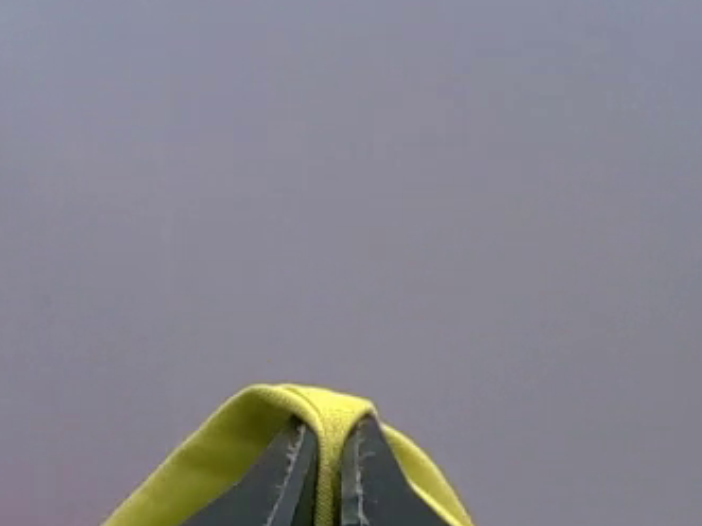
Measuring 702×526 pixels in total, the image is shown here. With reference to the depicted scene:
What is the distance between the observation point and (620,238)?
606mm

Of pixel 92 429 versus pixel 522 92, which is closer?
pixel 522 92

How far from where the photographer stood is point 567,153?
0.62m

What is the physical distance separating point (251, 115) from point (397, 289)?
0.645 feet

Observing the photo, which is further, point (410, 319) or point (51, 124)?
point (51, 124)

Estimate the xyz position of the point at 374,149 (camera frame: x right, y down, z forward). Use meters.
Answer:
(0.019, -0.090, 0.682)

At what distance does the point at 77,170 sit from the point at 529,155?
436 mm

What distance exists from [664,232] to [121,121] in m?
0.49

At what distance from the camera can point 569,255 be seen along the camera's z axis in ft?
2.04

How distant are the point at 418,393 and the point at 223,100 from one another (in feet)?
0.99

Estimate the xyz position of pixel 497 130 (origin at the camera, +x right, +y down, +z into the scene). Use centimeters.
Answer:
(11.1, -9.9, 63.8)

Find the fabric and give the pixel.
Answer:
(247,431)

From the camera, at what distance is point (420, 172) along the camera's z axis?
0.67 metres

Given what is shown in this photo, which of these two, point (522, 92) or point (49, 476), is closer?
point (522, 92)

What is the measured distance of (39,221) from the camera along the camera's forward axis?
84.1 cm

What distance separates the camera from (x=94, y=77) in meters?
0.79

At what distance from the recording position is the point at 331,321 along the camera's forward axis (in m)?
0.71

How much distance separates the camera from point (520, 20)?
0.62m
